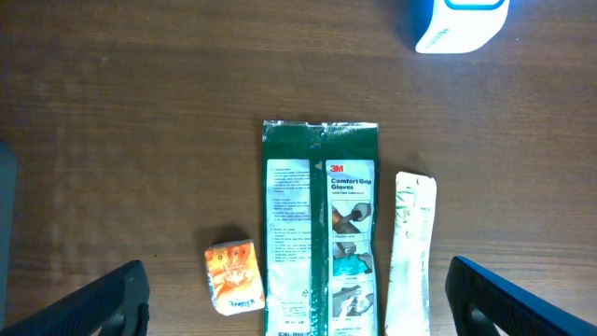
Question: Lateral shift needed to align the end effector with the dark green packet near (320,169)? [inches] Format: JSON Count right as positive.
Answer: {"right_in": 1.0}

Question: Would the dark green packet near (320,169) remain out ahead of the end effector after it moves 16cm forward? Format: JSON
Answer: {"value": true}

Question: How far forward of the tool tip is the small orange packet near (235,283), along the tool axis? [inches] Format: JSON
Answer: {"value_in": 6.6}

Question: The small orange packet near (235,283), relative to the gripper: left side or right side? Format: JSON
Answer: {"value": "left"}

